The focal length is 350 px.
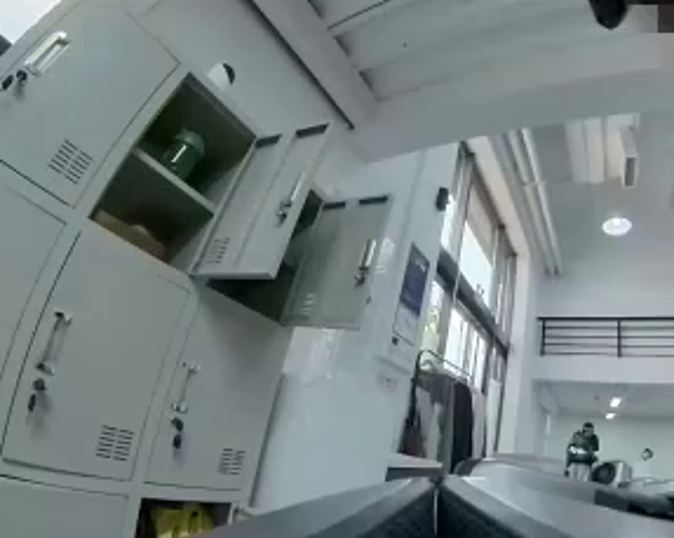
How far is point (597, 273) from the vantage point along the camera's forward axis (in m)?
4.989

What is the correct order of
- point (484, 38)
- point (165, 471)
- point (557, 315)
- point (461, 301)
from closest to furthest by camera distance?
point (165, 471), point (484, 38), point (461, 301), point (557, 315)

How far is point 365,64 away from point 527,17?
87.4 centimetres

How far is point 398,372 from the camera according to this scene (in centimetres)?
219.4

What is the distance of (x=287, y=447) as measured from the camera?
2.954 feet

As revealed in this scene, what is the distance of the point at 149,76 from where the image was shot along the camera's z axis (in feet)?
2.518

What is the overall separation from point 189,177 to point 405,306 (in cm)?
163.7

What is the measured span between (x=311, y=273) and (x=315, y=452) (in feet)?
1.708

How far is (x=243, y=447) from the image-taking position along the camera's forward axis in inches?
33.44

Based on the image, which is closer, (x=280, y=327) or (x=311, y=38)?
(x=280, y=327)

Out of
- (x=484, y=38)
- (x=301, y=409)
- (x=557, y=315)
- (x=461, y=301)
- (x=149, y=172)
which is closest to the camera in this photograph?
(x=149, y=172)

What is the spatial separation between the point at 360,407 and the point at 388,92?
5.634ft

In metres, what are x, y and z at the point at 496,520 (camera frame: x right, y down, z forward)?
(0.036, 0.062, 0.067)

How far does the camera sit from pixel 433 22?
5.010ft

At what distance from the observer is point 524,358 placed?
471.0 cm

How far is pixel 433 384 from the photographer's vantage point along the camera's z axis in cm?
229.3

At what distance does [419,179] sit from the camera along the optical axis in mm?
2696

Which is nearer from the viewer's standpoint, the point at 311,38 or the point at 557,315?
the point at 311,38

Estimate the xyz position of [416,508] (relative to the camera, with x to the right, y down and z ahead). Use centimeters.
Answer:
(2.0, 6.9, 8.6)

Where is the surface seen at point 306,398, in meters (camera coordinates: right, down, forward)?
(-0.097, 0.361, 0.981)

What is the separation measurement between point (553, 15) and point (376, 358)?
2.018 m

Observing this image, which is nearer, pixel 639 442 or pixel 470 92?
pixel 470 92

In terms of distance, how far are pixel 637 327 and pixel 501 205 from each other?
305.1 cm
